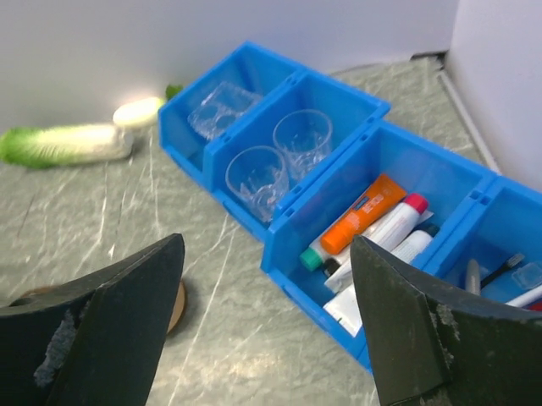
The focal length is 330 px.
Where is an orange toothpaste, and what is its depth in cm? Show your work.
Location: (368, 212)
Edge pixels: (351, 207), (369, 225)
Apparent span = √((369 - 351)² + (225 - 207)²) = 25 px
Physical span ≈ 3.3 cm
Depth = focal length × physical span / apparent span = 330 × 3.3 / 25 = 43.6 cm
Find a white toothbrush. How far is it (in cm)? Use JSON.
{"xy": [527, 296], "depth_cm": 36.3}
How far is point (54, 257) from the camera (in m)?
0.585
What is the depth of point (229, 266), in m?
0.492
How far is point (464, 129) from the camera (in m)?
0.519
